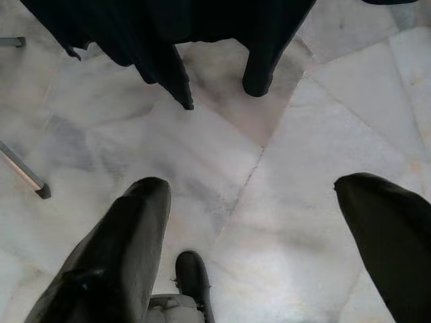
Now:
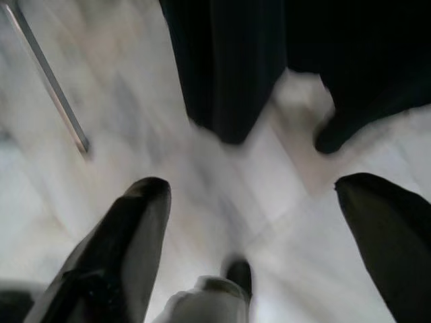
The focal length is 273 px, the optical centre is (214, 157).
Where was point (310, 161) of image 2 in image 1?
[252, 120]
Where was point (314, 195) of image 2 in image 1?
[266, 147]
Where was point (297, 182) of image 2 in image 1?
[248, 141]
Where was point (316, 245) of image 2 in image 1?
[286, 188]
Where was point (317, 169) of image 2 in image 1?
[260, 124]
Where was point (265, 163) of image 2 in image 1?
[215, 137]
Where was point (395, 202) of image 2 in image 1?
on the gripper
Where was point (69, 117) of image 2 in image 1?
[17, 165]
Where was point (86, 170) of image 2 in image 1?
[54, 211]
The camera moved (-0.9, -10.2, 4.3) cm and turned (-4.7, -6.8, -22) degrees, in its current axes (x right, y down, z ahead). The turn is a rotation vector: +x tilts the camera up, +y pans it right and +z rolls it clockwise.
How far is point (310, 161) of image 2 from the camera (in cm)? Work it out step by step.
In image 1: (252, 120)
Lens distortion: small
Without the rotation = (252, 120) rotated by (4.7, 6.8, 22) degrees = (302, 120)
Disparity in y = 120 - 161 = -41 px
Pixels from centre = 120 - 157 = -37 px
Depth = (focal length * move down - pixels from centre * move ahead) / disparity = (273 * (-10.2) - (-37) * 4.3) / (-41) = (-2784.6 - (-159.1)) / (-41) = -2625.5 / (-41) = 64.0 cm
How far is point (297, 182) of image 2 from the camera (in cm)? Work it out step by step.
In image 1: (248, 141)
Lens distortion: small
Without the rotation = (248, 141) rotated by (4.7, 6.8, 22) degrees = (289, 139)
Disparity in y = 139 - 182 = -43 px
Pixels from centre = 139 - 157 = -18 px
Depth = (focal length * move down - pixels from centre * move ahead) / disparity = (273 * (-10.2) - (-18) * 4.3) / (-43) = (-2784.6 - (-77.4)) / (-43) = -2707.2 / (-43) = 63.0 cm
